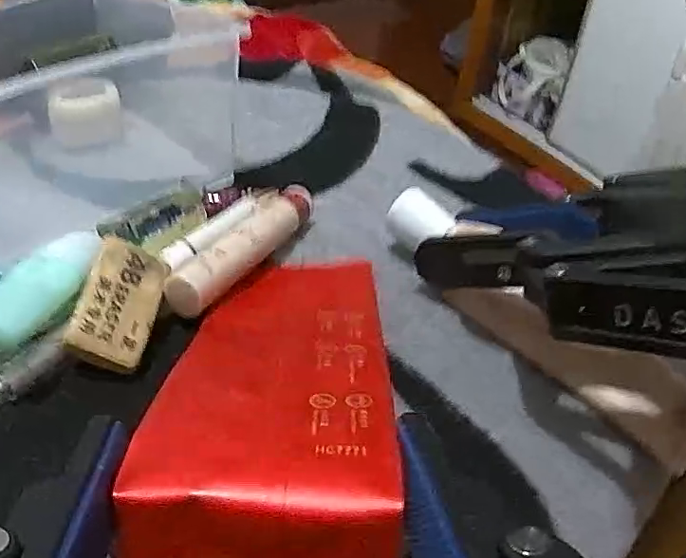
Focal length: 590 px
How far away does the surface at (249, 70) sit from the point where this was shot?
approx. 34.3 cm

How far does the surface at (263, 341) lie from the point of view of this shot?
approx. 15.8 cm

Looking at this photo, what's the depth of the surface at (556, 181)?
approx. 143.4 cm

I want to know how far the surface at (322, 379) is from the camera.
approx. 13.8 cm

